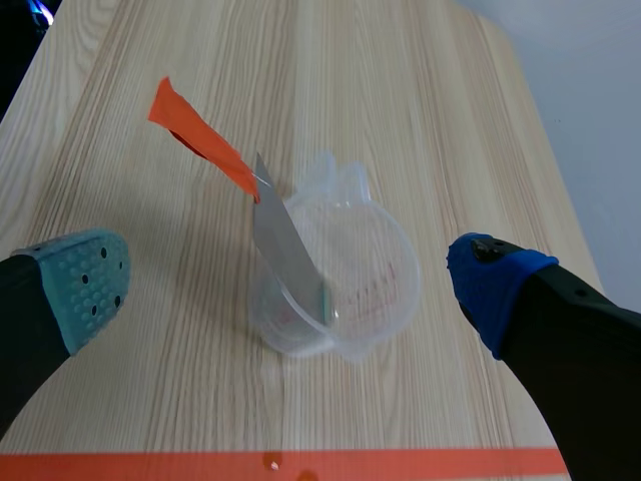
Query: Distance, the spot at [463, 56] to the cup at pixel [336, 276] in millimeters?
Result: 429 mm
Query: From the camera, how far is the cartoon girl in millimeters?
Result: not in the image
Query: How far is the spot at [528, 213] from the spot at [360, 60] in millimeters?
Result: 267 mm
